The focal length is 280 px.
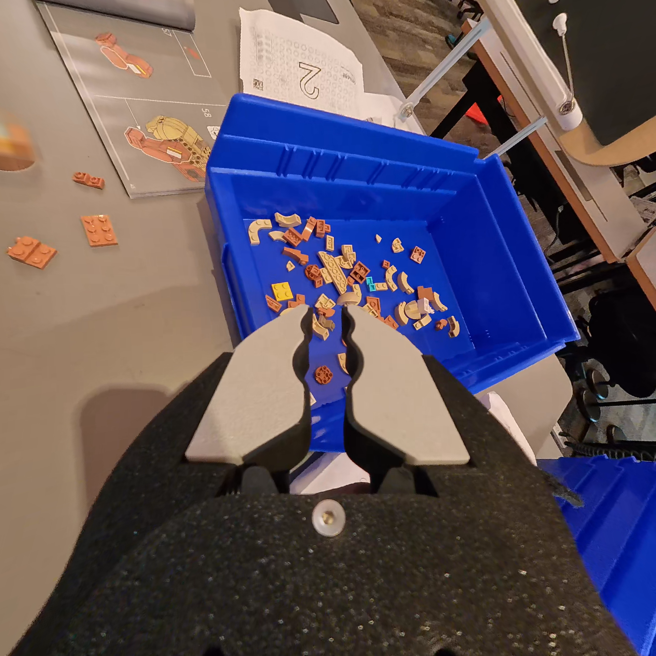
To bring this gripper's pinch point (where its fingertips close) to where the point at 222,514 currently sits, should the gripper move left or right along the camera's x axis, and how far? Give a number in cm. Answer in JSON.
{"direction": "left", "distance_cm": 1.9}

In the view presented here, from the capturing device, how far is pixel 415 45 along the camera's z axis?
2618 millimetres

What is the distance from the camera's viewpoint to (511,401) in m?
0.352

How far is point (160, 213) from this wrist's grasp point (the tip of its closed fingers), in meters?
0.181

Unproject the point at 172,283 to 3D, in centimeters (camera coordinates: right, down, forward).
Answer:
(-12.1, -3.5, 21.4)

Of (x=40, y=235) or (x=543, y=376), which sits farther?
(x=543, y=376)

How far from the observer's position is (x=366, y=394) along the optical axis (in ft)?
0.261

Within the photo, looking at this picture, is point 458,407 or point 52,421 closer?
point 458,407

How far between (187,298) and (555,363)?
1.680 feet

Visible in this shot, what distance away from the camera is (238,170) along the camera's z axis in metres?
0.209

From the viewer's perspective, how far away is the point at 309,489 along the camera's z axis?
0.184 metres

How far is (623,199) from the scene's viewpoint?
1456mm

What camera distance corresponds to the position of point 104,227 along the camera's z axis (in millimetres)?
201

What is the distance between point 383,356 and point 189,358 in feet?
0.538

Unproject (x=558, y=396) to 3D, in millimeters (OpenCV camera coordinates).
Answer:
(336, 100, 401)

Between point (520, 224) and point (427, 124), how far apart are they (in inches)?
100.89

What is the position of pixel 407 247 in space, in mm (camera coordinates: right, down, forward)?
(99, -101, 343)

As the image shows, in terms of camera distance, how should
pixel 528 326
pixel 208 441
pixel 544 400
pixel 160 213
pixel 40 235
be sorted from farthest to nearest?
1. pixel 544 400
2. pixel 528 326
3. pixel 160 213
4. pixel 40 235
5. pixel 208 441

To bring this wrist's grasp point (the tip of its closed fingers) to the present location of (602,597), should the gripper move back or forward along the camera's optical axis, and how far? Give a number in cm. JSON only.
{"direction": "forward", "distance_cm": 5.1}

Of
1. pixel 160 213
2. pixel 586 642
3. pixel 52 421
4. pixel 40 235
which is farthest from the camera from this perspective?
pixel 160 213

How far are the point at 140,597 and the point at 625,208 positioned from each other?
2156 millimetres

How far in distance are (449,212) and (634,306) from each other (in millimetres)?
1497

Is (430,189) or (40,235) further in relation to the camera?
(430,189)

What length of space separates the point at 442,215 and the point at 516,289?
12.9cm

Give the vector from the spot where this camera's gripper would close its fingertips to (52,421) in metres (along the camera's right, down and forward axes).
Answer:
(-0.161, 0.064, 0.017)

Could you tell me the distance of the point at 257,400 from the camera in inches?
3.04

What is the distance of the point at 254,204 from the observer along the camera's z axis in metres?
0.243
